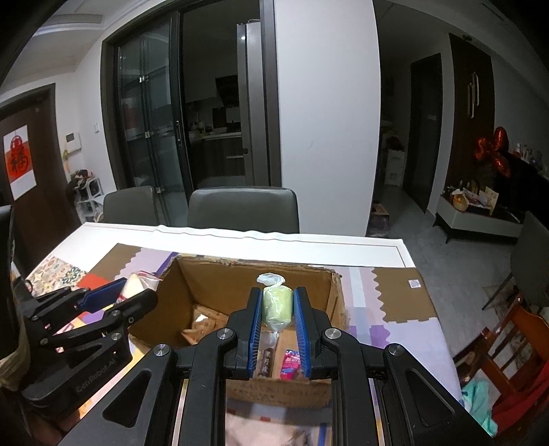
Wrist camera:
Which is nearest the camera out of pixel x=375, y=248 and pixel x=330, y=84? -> pixel x=375, y=248
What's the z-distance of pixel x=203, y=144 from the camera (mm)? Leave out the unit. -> 3131
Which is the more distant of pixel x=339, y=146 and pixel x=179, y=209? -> pixel x=179, y=209
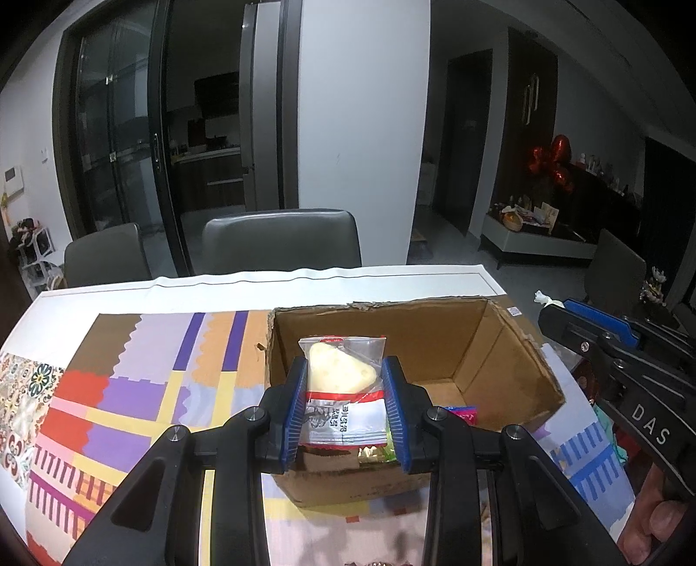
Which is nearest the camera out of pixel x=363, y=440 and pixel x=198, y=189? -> pixel x=363, y=440
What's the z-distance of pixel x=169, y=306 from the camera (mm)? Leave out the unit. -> 461
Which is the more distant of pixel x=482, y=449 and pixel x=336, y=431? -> pixel x=336, y=431
